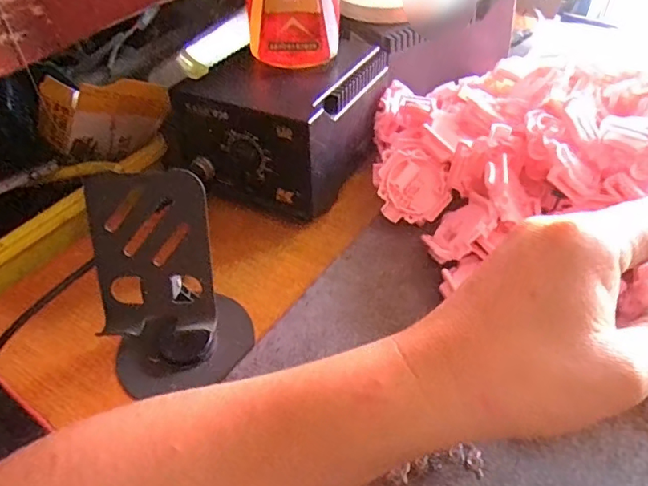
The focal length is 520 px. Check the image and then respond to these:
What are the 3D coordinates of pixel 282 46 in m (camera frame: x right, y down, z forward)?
(-0.030, -0.143, 0.380)

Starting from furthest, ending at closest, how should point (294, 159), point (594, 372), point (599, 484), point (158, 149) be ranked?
point (158, 149) → point (294, 159) → point (599, 484) → point (594, 372)

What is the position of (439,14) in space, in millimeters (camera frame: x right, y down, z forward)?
(103, -203, 462)

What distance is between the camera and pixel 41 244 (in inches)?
15.51

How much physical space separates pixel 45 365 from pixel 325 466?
0.215 m

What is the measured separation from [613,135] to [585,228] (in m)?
0.170

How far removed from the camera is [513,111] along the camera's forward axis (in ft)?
1.228

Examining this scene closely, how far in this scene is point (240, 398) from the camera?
207mm

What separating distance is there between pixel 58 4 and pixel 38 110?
0.414ft

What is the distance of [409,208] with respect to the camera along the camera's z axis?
0.373 metres

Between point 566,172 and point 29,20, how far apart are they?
0.336 m

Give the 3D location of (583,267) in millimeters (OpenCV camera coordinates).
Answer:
(91, 9, 182)

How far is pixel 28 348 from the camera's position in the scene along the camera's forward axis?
1.064ft

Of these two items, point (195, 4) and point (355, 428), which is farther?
point (195, 4)

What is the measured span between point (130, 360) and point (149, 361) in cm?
1.3

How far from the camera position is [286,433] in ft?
0.626

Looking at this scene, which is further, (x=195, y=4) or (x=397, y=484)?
(x=195, y=4)

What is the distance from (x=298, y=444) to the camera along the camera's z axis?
0.188 metres

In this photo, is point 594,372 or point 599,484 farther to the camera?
point 599,484

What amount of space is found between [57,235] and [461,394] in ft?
1.118

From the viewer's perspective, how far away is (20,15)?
30.7 centimetres

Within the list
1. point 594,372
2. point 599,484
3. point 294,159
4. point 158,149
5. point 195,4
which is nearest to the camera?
point 594,372

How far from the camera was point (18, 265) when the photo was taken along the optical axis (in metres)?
0.386
